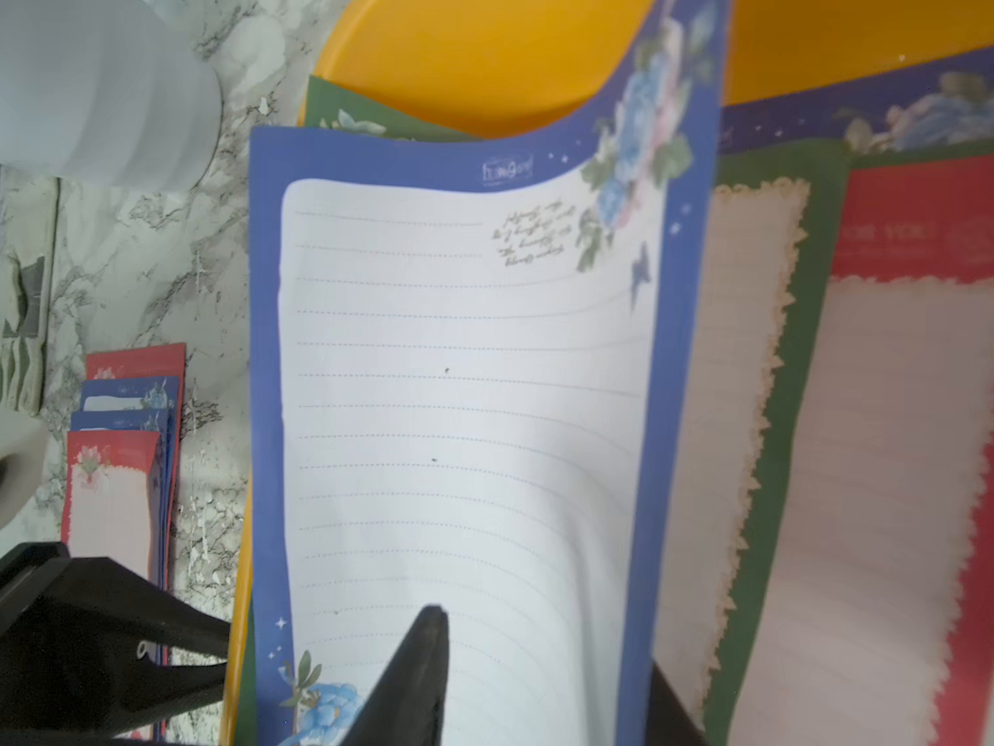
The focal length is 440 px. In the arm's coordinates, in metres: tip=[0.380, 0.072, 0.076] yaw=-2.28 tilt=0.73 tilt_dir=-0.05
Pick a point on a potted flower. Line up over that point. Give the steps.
Potted flower: pixel (49, 80)
Where the gripper would land: (553, 597)
Gap right in the picture ≈ -0.254 m
Gap up in the picture ≈ 0.201 m
Picture right, in the arm's axes = (cos(yaw), sin(yaw)) = (cos(-2.28), sin(-2.28)) = (-0.651, -0.759)
Picture up, in the arm's axes = (-sin(yaw), cos(yaw)) = (0.759, -0.651)
Move = gap right · picture right + gap up · picture up = -0.254 · (-0.651, -0.759) + 0.201 · (0.759, -0.651) = (0.318, 0.062) m
New position = tip + move = (0.380, 0.072) + (0.318, 0.062) = (0.698, 0.134) m
Length of the move = √(0.318² + 0.062²) = 0.324 m
Lined up before moving (within 0.02 m)? 0.324 ≥ 0.02, so no
